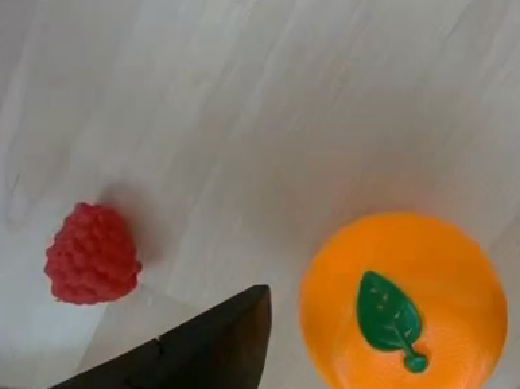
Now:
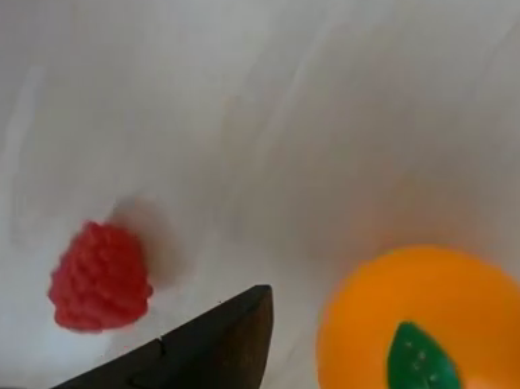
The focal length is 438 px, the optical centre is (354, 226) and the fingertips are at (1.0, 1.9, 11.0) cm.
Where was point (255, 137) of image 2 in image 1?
[229, 122]
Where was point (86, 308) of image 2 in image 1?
[83, 282]
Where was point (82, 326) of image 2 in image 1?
[79, 298]
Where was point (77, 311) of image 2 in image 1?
[74, 284]
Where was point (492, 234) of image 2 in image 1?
[446, 203]
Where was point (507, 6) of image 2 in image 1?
[452, 3]
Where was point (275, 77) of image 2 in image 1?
[246, 68]
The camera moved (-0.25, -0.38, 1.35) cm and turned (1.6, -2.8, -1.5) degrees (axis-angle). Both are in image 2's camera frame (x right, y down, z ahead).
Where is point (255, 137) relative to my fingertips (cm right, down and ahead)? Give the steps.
Same point in image 1: (229, 122)
Lens distortion: small
With the camera's turn undone = (229, 122) rotated by (-1.6, 2.8, 1.5) degrees = (255, 133)
Disparity in y = 133 − 137 = -4 px, too small to triangulate
Estimated depth ≈ 10.0 cm
Right of the camera = (x − centre x) × depth ÷ focal length = (255 − 354) × 10.0 ÷ 438 = -2.3 cm
Down from the camera = (y − centre y) × depth ÷ focal length = (137 − 226) × 10.0 ÷ 438 = -2.0 cm
From the fingertips = (right, down, depth) − fingertips = (-2.3, -2.0, 10.0) − (1.0, 1.9, 11.0) = (-3.3, -3.9, -1.0) cm
Would closing now pinch that exact spot? no
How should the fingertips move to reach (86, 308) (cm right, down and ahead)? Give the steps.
Same point in image 1: (83, 282)
Lens distortion: small
With the camera's turn undone = (83, 282) rotated by (-1.6, 2.8, 1.5) degrees = (109, 286)
Disparity in x = 109 − 86 = 23 px
Pixels from centre = 109 − 354 = -245 px
Depth = (focal length × move right − pixels from centre × move ahead) ÷ disparity = (438 × (-0.25) − (-245) × 1.35) ÷ 23 = (-109.5 − (-330.75)) ÷ 23 = 221.25 ÷ 23 = 9.6 cm
Right of the camera = (x − centre x) × depth ÷ focal length = (86 − 354) × 9.6 ÷ 438 = -5.9 cm
Down from the camera = (y − centre y) × depth ÷ focal length = (308 − 226) × 9.6 ÷ 438 = 1.8 cm
From the fingertips = (right, down, depth) − fingertips = (-5.9, 1.8, 9.6) − (1.0, 1.9, 11.0) = (-6.9, -0.1, -1.4) cm
Would closing now pinch that exact spot? no
